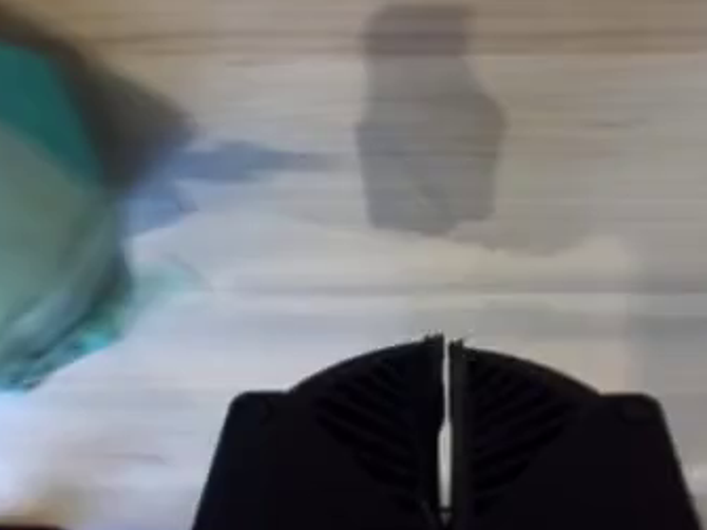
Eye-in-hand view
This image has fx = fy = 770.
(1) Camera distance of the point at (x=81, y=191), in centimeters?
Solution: 18.9 cm
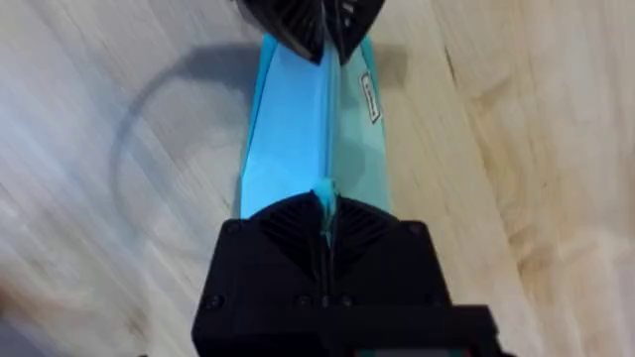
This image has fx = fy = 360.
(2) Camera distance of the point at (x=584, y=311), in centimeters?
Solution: 41.1 cm
